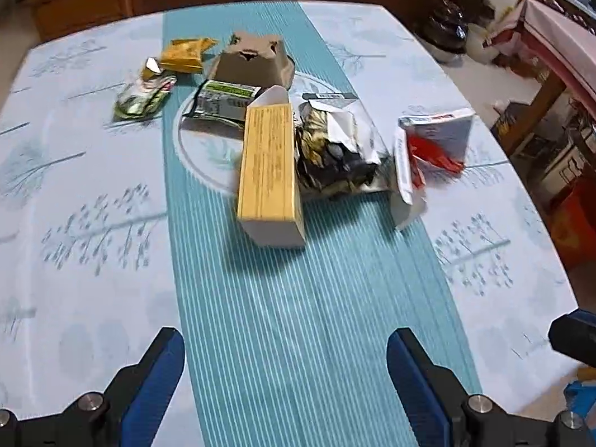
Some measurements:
1. If you ran np.flipud on the photo, which side would the small green packet located at (141, 100) appear on, left or right?
left
2. With the camera held level facing south, which way from centre lies the small green packet located at (141, 100), west or east?
east
3. I want a half-size crop that excludes the yellow packet located at (185, 55). Which half do I discard, left or right?
left
